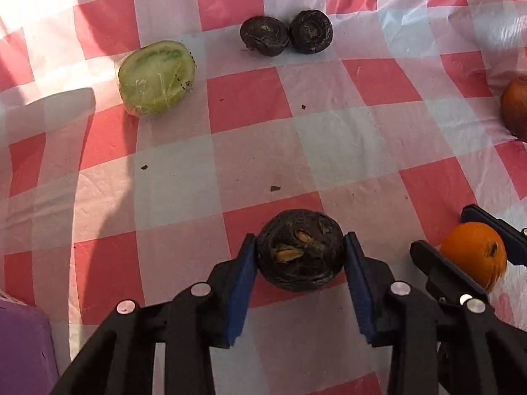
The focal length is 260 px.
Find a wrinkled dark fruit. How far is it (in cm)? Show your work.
Location: (302, 245)
Opposite edges: (257, 254), (344, 246)
Apparent size = sqrt((344 - 257)**2 + (254 - 246)**2) = 87 px
Physical size ~ 3.8 cm
Depth = focal length * physical size / apparent size = 260 * 3.8 / 87 = 11.4 cm
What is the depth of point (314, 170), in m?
0.159
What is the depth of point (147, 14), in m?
0.148
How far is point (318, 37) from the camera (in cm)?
19.4
